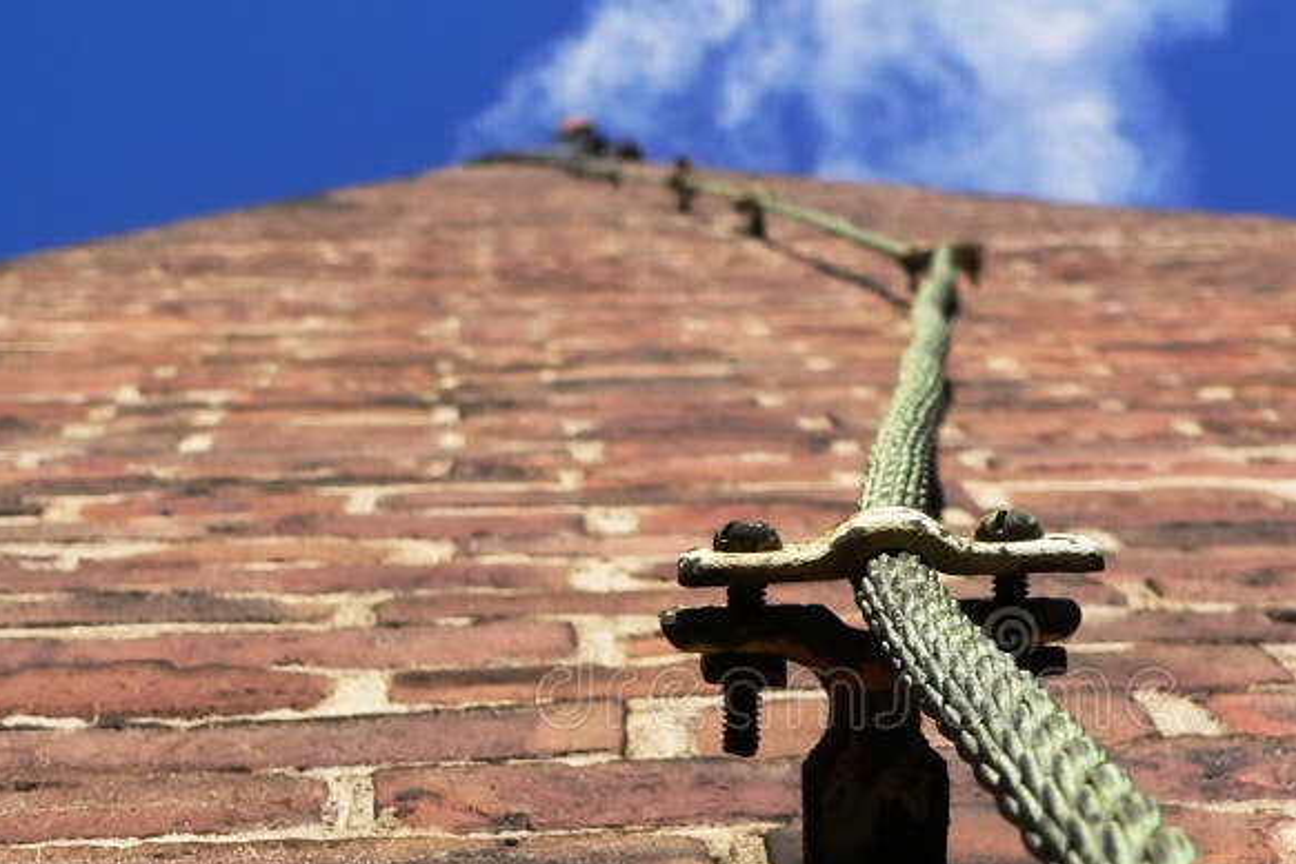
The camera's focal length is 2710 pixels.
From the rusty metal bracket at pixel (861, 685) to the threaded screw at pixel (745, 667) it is 2 cm.
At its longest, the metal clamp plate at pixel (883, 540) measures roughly 8 cm.
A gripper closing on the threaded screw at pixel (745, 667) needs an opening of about 1 cm.
